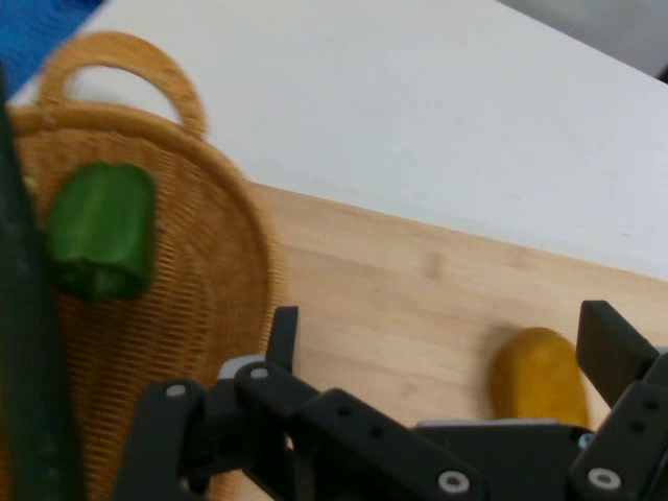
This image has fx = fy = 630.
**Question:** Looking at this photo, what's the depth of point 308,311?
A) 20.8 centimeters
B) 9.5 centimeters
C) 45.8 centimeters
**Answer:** C

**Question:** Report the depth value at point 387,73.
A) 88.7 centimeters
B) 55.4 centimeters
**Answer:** B

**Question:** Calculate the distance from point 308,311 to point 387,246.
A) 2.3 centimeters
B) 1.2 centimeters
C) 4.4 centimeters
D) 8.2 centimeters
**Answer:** D

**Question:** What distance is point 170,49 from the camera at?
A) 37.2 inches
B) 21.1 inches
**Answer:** B

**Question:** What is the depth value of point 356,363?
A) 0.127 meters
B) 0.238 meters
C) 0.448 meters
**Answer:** C

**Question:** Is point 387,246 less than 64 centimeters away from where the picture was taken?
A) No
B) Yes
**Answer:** B

